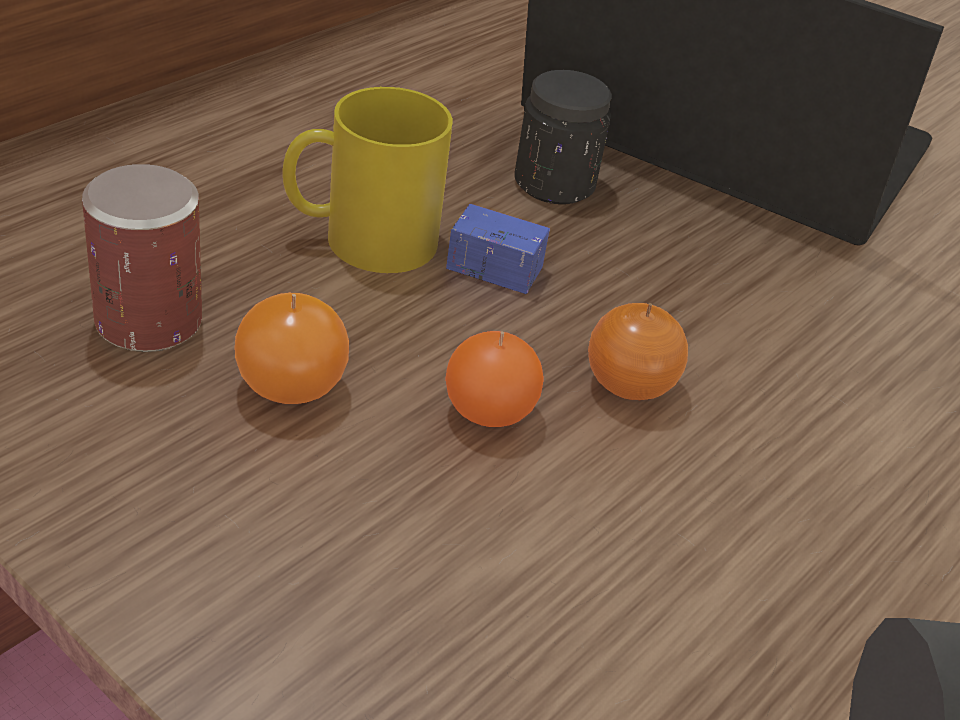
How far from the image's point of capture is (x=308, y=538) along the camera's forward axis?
29.73 inches

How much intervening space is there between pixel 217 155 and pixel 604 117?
1.079 feet

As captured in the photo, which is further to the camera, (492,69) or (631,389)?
(492,69)

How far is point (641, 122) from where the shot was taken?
111.5 centimetres

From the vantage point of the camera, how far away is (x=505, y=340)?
0.826m

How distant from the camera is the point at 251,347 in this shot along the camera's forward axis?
802mm

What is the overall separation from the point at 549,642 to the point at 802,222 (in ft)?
1.728

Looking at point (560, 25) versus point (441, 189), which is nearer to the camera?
point (441, 189)

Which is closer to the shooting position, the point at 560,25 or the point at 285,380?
the point at 285,380

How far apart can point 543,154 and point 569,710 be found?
506 millimetres

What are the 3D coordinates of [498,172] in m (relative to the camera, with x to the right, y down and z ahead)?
(0.016, -0.165, 1.099)

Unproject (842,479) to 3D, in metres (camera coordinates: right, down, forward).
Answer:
(0.247, 0.081, 0.852)

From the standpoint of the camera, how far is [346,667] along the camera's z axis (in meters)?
0.688

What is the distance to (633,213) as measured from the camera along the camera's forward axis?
1.075m

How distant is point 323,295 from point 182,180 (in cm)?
14.9

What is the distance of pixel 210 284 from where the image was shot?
930mm

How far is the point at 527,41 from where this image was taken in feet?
3.690
